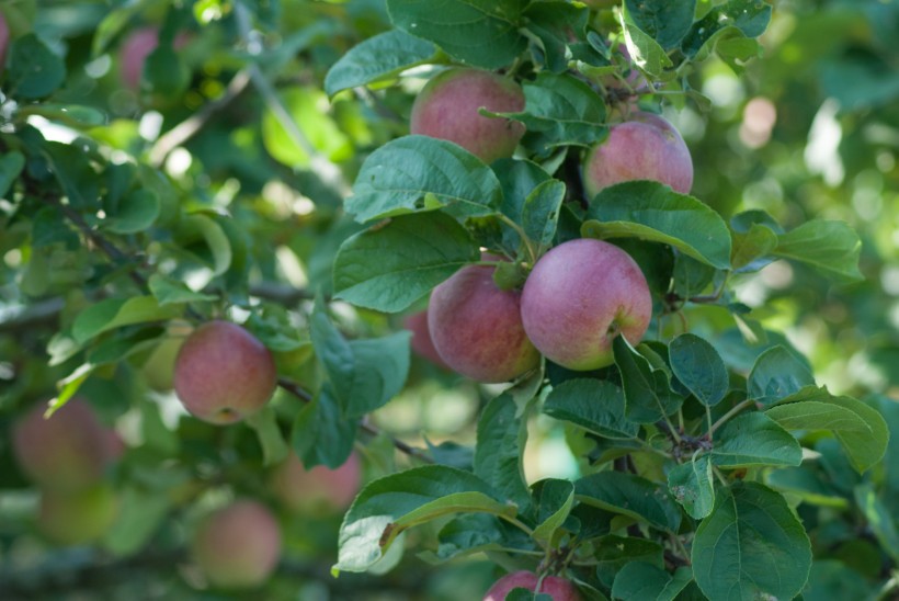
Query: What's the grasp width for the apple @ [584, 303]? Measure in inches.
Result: Around 2.4 in, I'd say.
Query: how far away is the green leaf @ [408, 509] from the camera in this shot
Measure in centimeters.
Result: That's 78.3 cm.
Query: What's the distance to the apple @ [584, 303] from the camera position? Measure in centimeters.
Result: Looks like 76.3 cm.
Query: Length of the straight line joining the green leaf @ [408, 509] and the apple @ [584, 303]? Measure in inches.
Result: That's roughly 5.0 in.
